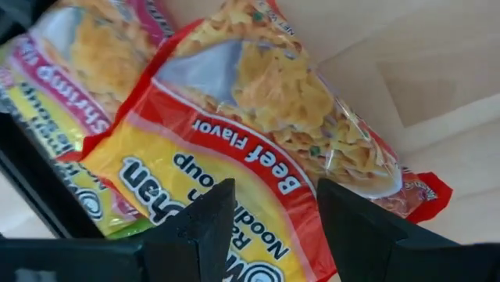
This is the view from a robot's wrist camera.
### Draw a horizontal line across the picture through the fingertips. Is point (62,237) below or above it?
Below

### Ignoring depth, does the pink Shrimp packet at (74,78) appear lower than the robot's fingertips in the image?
No

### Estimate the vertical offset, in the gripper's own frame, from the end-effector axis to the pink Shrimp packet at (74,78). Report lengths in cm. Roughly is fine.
4 cm up

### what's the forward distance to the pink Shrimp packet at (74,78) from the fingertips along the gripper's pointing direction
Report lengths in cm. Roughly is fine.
Approx. 4 cm

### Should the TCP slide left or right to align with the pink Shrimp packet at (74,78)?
Left

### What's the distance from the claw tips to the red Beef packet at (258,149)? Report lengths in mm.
Approx. 18 mm

